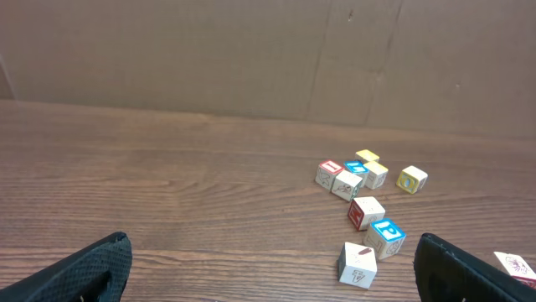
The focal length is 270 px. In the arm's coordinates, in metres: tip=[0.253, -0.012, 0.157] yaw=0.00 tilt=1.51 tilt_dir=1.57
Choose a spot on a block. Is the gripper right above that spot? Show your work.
Block: pixel (358, 268)
Where the gripper would land: below the image
Gap right in the image ≈ 0.106 m
Gap up in the image ≈ 0.108 m
Image right, in the arm's axes = (cos(yaw), sin(yaw)) = (cos(0.00), sin(0.00)) = (1.000, 0.000)
Image up, in the arm's axes = (-sin(yaw), cos(yaw)) = (0.000, 1.000)
Move = gap right × image right + gap up × image up = 0.106 × (1.000, 0.000) + 0.108 × (0.000, 1.000) = (0.106, 0.108) m
New position = tip + move = (0.253, -0.012) + (0.106, 0.108) = (0.359, 0.096) m
Length of the move = √(0.106² + 0.108²) = 0.151 m
Lined up (within 0.02 m)? 0.151 ≥ 0.02, so no
